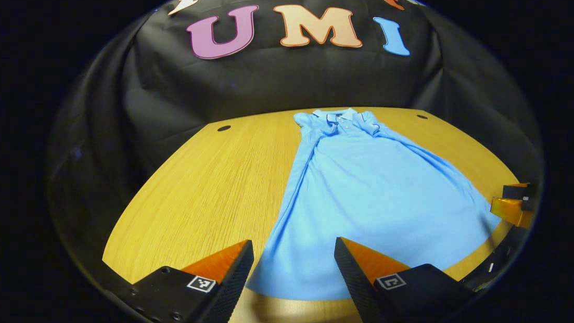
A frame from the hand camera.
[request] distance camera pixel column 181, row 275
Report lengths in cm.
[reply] about 5.8 cm
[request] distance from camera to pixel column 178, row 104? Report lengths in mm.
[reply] about 593 mm
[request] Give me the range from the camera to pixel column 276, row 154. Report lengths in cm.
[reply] about 35.2 cm
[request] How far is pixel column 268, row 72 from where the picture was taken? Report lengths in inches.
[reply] about 22.2 in
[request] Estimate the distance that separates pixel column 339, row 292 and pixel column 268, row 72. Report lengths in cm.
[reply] about 71.7 cm
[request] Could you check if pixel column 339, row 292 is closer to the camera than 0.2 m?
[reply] yes
